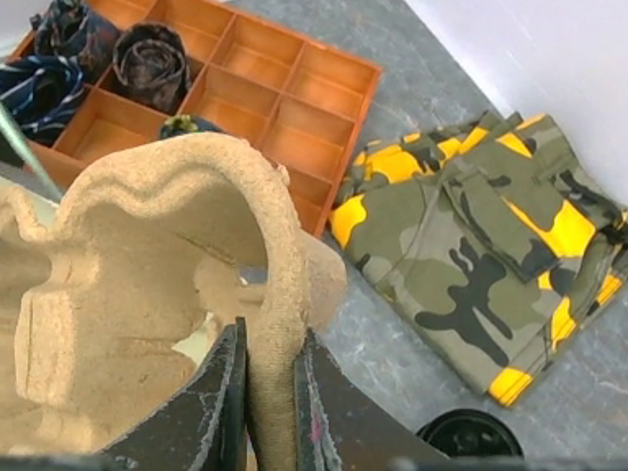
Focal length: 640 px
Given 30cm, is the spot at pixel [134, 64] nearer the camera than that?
no
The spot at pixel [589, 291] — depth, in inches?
The camera is separated from the spot at pixel [589, 291] by 26in.
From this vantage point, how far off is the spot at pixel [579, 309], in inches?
The range from the camera to the spot at pixel [579, 309] is 25in.
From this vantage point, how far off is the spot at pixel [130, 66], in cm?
The distance from the camera to the spot at pixel [130, 66] is 61cm.
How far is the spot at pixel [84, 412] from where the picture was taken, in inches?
Along the camera's viewing axis, the spot at pixel [84, 412] is 7in out.
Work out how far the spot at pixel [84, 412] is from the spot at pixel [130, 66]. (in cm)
The spot at pixel [130, 66] lies at a distance from the spot at pixel [84, 412] of about 50cm.
